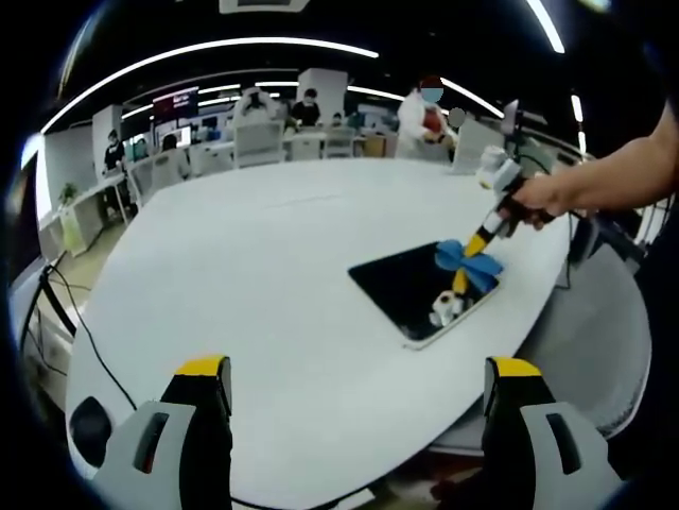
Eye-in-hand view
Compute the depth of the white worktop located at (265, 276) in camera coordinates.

about 1.1 feet

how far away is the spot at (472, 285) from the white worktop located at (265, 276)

about 1.1 feet

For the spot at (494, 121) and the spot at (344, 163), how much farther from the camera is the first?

about 10.3 feet

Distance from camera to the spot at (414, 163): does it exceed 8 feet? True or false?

false

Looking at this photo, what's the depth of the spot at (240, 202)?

about 2.0 feet

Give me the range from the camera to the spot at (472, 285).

about 1.1 feet

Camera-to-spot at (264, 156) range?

about 6.2 feet

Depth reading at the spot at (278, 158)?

about 6.5 feet

